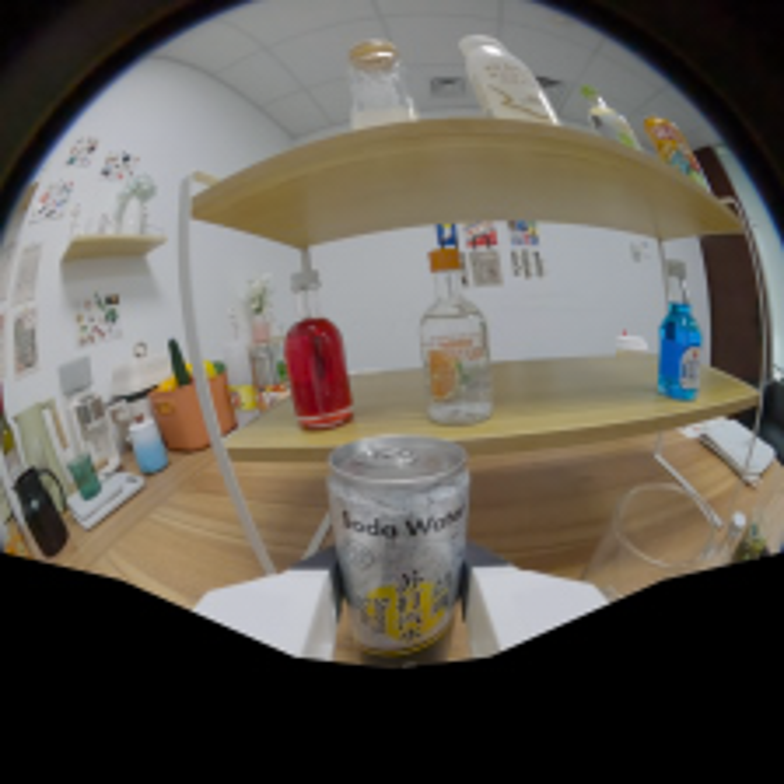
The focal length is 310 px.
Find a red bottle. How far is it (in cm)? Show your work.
Location: (313, 344)
Edges: (288, 354), (340, 346)
Span in the image = √((340 − 288)² + (354 − 346)²) = 53 px
True span ≈ 3.2 cm
Distance from the camera = focal length × true span / span in the image = 310 × 3.2 / 53 = 18.7 cm
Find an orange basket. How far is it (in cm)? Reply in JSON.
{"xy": [176, 411], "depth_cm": 53.8}
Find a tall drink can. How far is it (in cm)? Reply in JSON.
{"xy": [397, 505], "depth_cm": 8.3}
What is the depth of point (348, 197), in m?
0.19
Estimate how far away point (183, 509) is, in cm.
35.9
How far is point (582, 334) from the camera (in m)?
1.76
